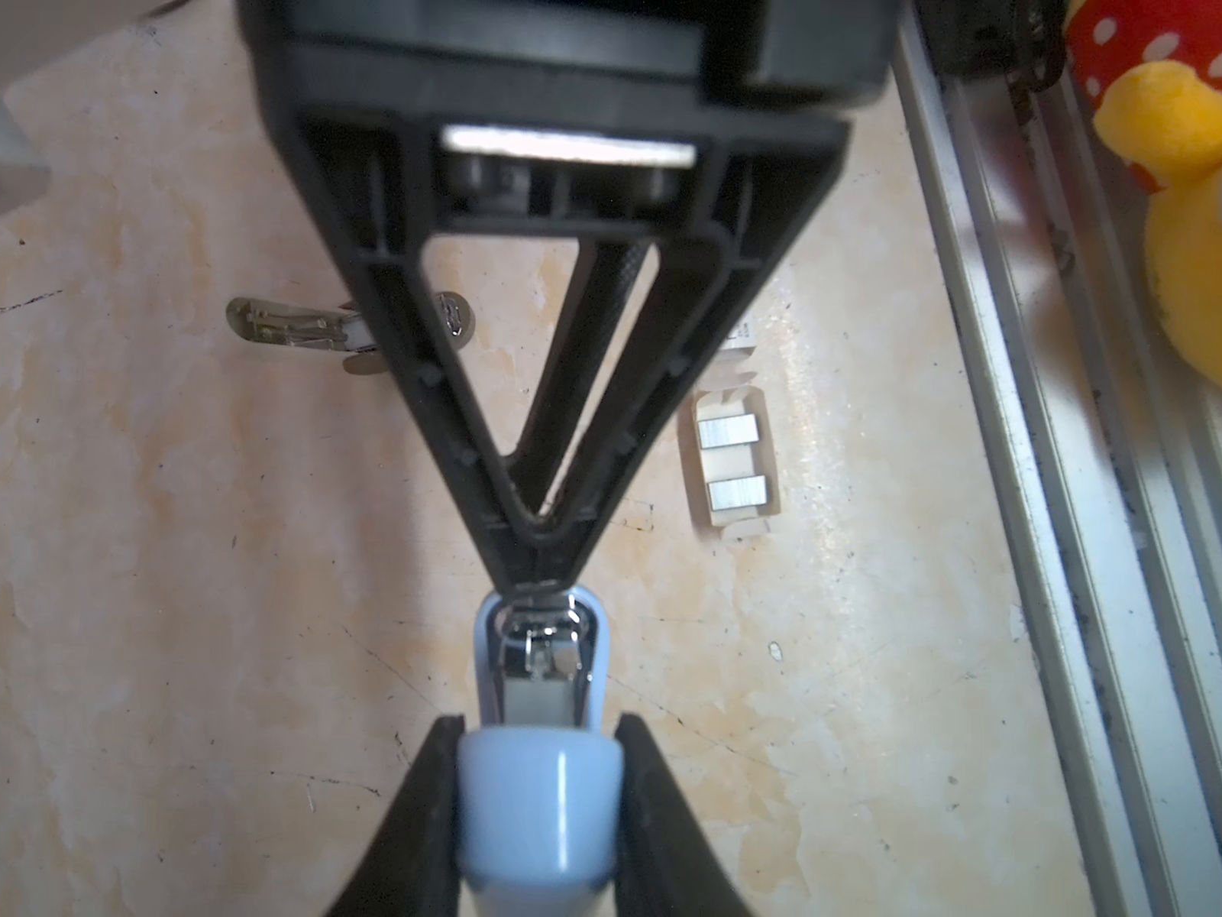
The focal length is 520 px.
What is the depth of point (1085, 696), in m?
0.220
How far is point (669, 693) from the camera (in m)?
0.239
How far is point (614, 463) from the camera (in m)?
0.085
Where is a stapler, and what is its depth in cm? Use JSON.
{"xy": [539, 801], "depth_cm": 6.9}
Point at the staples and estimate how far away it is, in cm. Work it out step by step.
Position in the image: (728, 432)
Endpoints: (700, 435), (756, 427)
Size in the image = √((756 - 700)² + (435 - 427)²) = 57 px
Real size ≈ 2.6 cm
Distance from the camera = focal length · real size / size in the image = 520 · 2.6 / 57 = 23.7 cm
